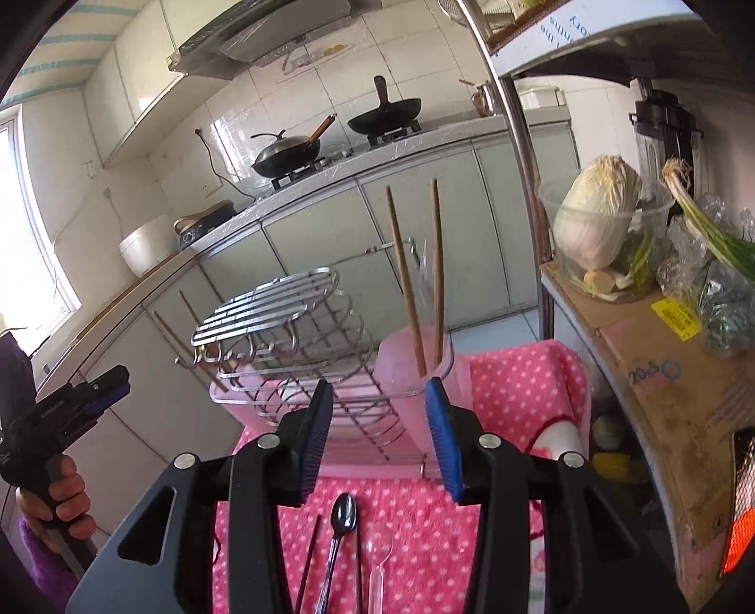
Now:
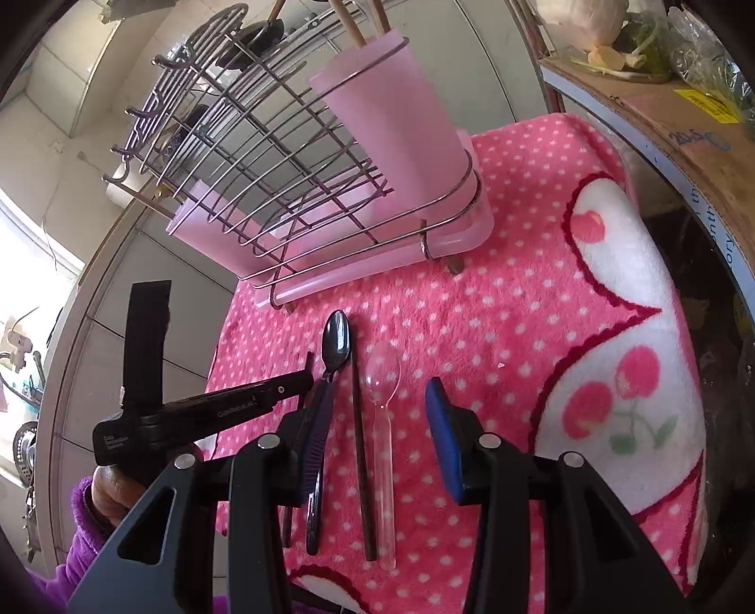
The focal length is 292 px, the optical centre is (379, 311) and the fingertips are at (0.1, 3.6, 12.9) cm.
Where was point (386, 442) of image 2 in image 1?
[378, 586]
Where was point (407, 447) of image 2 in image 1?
[393, 591]
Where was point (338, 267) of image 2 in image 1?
[352, 465]
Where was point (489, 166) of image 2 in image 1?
[479, 395]
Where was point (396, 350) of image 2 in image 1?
[391, 530]
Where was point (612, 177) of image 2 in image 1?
[570, 417]
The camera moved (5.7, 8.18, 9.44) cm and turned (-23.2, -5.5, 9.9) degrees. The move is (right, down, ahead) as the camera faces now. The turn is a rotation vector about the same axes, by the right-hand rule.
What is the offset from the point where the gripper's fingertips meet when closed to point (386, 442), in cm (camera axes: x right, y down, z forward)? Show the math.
Match in image 1: (378, 586)
Lens distortion: too large to triangulate
Depth by eye ≈ 18.6 cm
Right of the camera ≈ 0.5 cm
Down from the camera ≈ 9.0 cm
From the fingertips = (right, down, depth) - fingertips = (0.5, 9.0, 18.6) - (0.1, 3.6, 12.9) = (0.4, 5.4, 5.7) cm
If I closed now, would that point be between the fingertips? no
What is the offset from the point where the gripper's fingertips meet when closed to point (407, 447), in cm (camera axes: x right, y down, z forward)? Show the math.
Match in image 1: (393, 591)
Lens distortion: too large to triangulate
Depth by eye ≈ 17.7 cm
Right of the camera ≈ 1.9 cm
Down from the camera ≈ 9.0 cm
From the fingertips = (right, down, depth) - fingertips = (1.9, 9.0, 17.7) - (0.1, 3.6, 12.9) = (1.8, 5.4, 4.8) cm
If I closed now, would that point be between the fingertips? no
